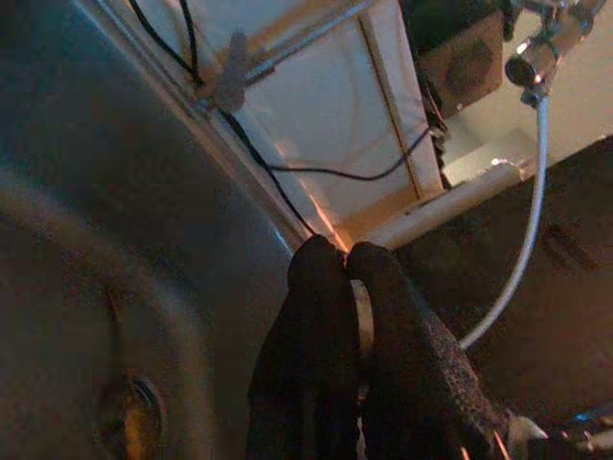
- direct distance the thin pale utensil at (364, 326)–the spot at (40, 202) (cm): 39
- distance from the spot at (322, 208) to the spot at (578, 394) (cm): 42
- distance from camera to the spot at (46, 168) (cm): 34
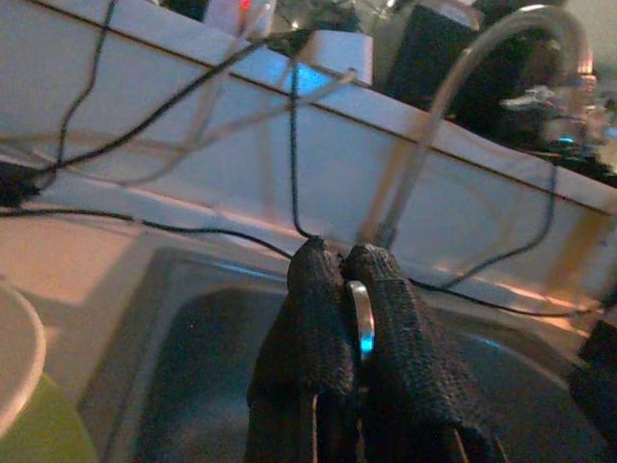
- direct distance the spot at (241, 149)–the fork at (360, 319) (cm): 43
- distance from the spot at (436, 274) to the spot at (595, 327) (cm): 22
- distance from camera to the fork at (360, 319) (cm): 7
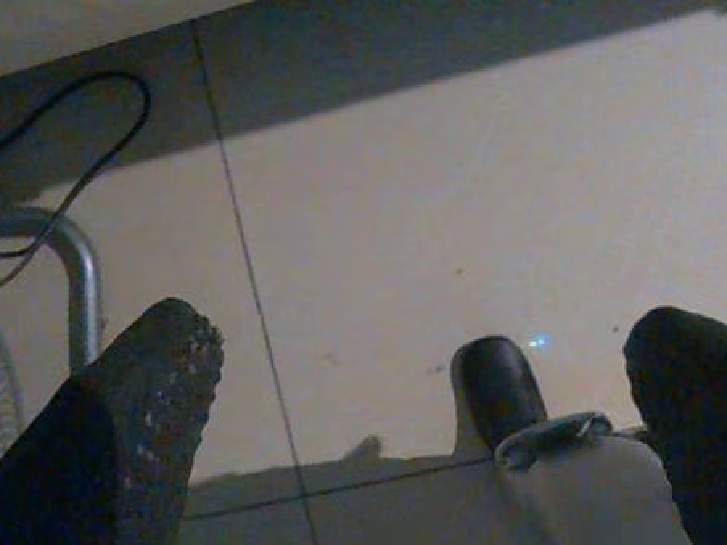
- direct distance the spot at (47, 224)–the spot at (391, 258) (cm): 35
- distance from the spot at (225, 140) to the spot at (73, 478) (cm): 63
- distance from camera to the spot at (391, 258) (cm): 65
